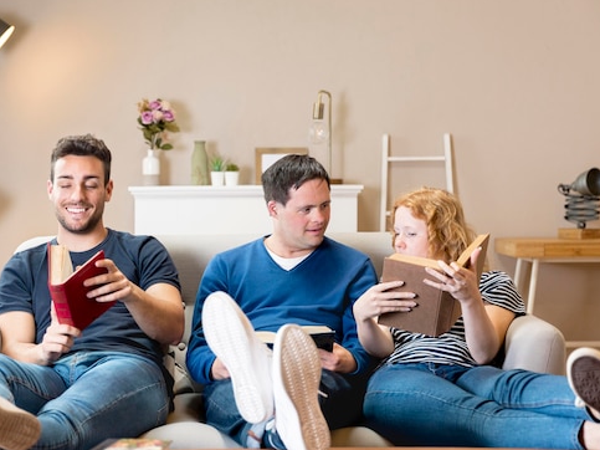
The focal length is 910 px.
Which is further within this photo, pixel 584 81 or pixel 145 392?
pixel 584 81

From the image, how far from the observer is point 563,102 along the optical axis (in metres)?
4.77

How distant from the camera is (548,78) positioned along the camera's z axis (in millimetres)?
4759

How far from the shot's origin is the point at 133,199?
4.67 m

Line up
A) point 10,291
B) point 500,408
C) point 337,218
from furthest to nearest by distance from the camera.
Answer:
point 337,218
point 10,291
point 500,408

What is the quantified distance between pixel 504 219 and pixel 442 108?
2.18 feet

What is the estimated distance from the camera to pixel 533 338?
2375 mm

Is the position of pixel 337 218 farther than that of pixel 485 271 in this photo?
Yes

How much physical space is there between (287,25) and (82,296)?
2.80 m

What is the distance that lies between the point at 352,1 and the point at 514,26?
2.79 ft

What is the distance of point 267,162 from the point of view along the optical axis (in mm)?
4621

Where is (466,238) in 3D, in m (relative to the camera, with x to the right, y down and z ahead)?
(0.45, 0.04, 2.50)

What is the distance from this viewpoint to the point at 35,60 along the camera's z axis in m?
4.62

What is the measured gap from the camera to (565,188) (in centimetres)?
464

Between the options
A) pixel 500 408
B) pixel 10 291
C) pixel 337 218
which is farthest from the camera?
pixel 337 218

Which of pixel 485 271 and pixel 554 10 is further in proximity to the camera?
pixel 554 10

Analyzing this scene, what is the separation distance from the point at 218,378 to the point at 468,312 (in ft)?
2.17

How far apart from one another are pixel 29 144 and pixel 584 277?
2970mm

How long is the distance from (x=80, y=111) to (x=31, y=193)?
49 centimetres

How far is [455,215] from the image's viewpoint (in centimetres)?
249

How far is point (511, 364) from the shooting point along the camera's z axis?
7.90 ft

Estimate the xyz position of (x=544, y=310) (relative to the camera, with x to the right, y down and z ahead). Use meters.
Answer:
(1.28, 0.45, 4.81)

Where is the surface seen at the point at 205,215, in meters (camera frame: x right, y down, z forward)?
(-0.46, -0.05, 4.40)
